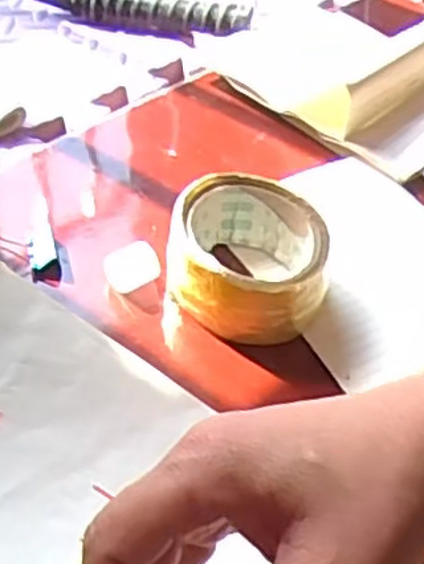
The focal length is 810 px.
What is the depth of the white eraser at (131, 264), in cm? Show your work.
Edges: (106, 279), (157, 254)
Real size: about 3.4 cm
Size in the image = sqrt((157 - 106)^2 + (279 - 254)^2) = 57 px
Distance = focal length * real size / size in the image = 810 * 3.4 / 57 = 48.3 cm
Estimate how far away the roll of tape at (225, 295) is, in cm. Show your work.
Edges: (247, 173), (247, 345)
Real size: about 10.1 cm
Size in the image = 345 - 173 = 172 px
Distance = focal length * real size / size in the image = 810 * 10.1 / 172 = 47.6 cm
